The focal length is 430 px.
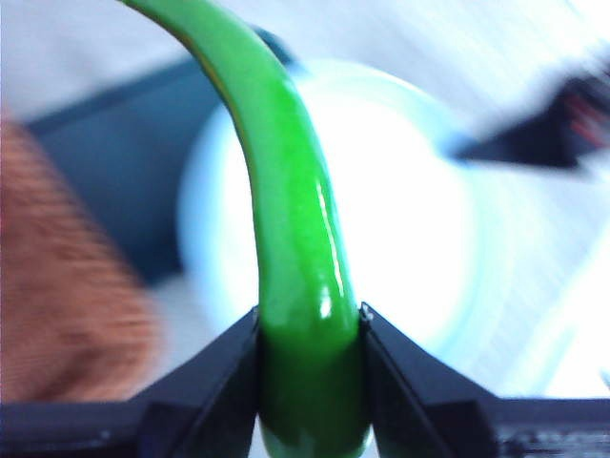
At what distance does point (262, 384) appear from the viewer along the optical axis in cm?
11.3

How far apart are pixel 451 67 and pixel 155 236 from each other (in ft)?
1.354

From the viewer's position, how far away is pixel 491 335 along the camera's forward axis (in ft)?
1.344

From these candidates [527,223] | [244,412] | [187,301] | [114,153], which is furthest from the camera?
[527,223]

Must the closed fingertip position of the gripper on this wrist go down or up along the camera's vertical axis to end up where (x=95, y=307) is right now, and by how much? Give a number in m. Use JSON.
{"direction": "down", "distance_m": 0.023}

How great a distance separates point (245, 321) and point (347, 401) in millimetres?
34

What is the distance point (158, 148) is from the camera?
36.2 cm

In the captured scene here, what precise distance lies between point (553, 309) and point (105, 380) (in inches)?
16.44

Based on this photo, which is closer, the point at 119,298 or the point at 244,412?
the point at 244,412

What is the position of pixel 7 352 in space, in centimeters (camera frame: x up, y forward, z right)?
(-7.7, 27.1, -19.1)

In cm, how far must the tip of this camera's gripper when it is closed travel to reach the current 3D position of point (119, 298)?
17.3

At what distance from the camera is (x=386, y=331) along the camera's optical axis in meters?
0.112

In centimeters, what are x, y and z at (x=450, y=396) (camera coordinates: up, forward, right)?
(-3.1, 8.0, 2.5)

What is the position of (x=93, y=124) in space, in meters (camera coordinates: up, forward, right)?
(0.085, 0.353, -0.177)

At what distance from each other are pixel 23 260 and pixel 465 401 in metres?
0.309

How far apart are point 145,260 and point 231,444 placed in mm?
257

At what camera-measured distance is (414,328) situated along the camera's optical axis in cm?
36.4

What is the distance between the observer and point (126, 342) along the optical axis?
0.861 ft

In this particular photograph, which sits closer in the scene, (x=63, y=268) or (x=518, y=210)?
(x=63, y=268)

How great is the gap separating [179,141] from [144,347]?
18.6 centimetres

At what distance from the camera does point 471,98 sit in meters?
0.530

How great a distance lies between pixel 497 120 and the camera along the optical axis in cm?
53.0

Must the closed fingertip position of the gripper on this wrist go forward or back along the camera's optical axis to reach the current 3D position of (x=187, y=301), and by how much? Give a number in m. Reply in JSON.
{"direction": "forward", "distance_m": 0.194}

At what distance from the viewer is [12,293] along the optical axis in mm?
284

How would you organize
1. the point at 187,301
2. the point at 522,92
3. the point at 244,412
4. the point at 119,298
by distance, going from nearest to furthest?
the point at 244,412 < the point at 119,298 < the point at 187,301 < the point at 522,92

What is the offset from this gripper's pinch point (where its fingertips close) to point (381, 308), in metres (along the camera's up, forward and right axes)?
(-0.035, 0.208, 0.055)

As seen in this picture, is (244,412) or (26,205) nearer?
(244,412)
